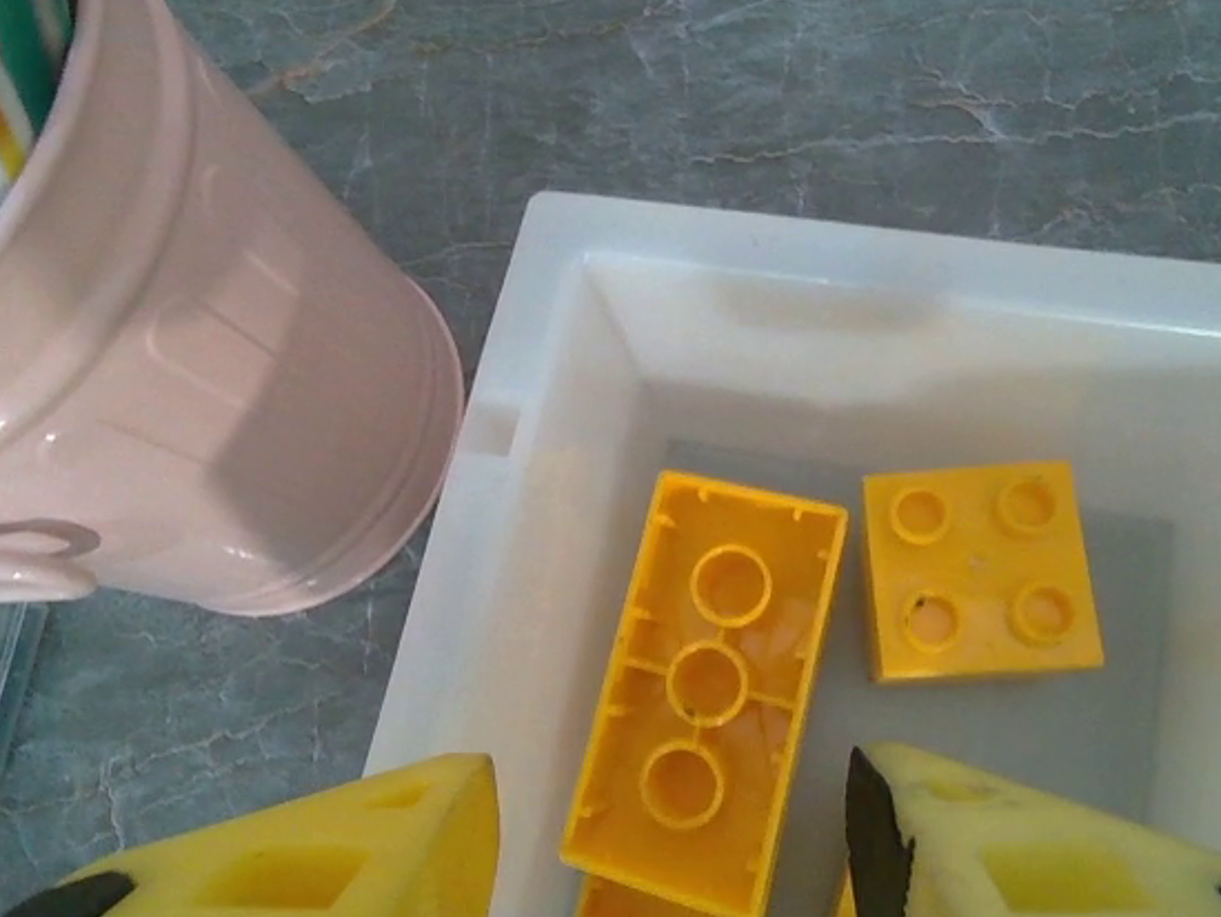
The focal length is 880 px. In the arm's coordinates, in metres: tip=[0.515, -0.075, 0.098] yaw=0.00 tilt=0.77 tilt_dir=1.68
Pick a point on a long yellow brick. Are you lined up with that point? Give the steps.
Long yellow brick: at (709, 702)
Where the gripper would land if it went straight down: (699, 780)
Error right in the image: about 0.002 m
Error up in the image: about 0.012 m
Image right, in the arm's axes = (cos(yaw), sin(yaw)) = (cos(0.00), sin(0.00)) = (1.000, 0.000)
Image up, in the arm's axes = (-sin(yaw), cos(yaw)) = (0.000, 1.000)
Move = error right * image right + error up * image up = 0.002 * (1.000, 0.000) + 0.012 * (0.000, 1.000) = (0.002, 0.012) m
Goal = tip + move = (0.515, -0.075) + (0.002, 0.012) = (0.517, -0.063) m
Distance to move = sqrt(0.002^2 + 0.012^2) = 0.012 m
Lined up (within 0.02 m)? 0.012 < 0.02, so yes
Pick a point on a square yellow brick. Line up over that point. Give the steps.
Square yellow brick: at (980, 569)
Where the gripper would land if it went straight down: (699, 780)
Error right in the image: about 0.044 m
Error up in the image: about 0.030 m
Image right, in the arm's axes = (cos(yaw), sin(yaw)) = (cos(0.00), sin(0.00)) = (1.000, 0.000)
Image up, in the arm's axes = (-sin(yaw), cos(yaw)) = (0.000, 1.000)
Move = error right * image right + error up * image up = 0.044 * (1.000, 0.000) + 0.030 * (0.000, 1.000) = (0.044, 0.030) m
Goal = tip + move = (0.515, -0.075) + (0.044, 0.030) = (0.559, -0.045) m
Distance to move = sqrt(0.044^2 + 0.030^2) = 0.053 m
Lined up to begin with (within 0.02 m)? 0.053 >= 0.02, so no
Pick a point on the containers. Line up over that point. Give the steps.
Containers: at (842, 294)
Where the gripper would land if it went straight down: (699, 780)
Error right in the image: about 0.024 m
Error up in the image: about 0.060 m
Image right, in the arm's axes = (cos(yaw), sin(yaw)) = (cos(0.00), sin(0.00)) = (1.000, 0.000)
Image up, in the arm's axes = (-sin(yaw), cos(yaw)) = (0.000, 1.000)
Move = error right * image right + error up * image up = 0.024 * (1.000, 0.000) + 0.060 * (0.000, 1.000) = (0.024, 0.060) m
Goal = tip + move = (0.515, -0.075) + (0.024, 0.060) = (0.539, -0.015) m
Distance to move = sqrt(0.024^2 + 0.060^2) = 0.065 m
Lined up to begin with (within 0.02 m)? 0.065 >= 0.02, so no
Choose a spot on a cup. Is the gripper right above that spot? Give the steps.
Cup: at (200, 360)
Where the gripper would land if it went straight down: (699, 780)
Error right in the image: about -0.064 m
Error up in the image: about 0.057 m
Image right, in the arm's axes = (cos(yaw), sin(yaw)) = (cos(0.00), sin(0.00)) = (1.000, 0.000)
Image up, in the arm's axes = (-sin(yaw), cos(yaw)) = (0.000, 1.000)
Move = error right * image right + error up * image up = -0.064 * (1.000, 0.000) + 0.057 * (0.000, 1.000) = (-0.064, 0.057) m
Goal = tip + move = (0.515, -0.075) + (-0.064, 0.057) = (0.451, -0.018) m
Distance to move = sqrt((-0.064)^2 + 0.057^2) = 0.086 m
Lined up (within 0.02 m)? 0.086 >= 0.02, so no
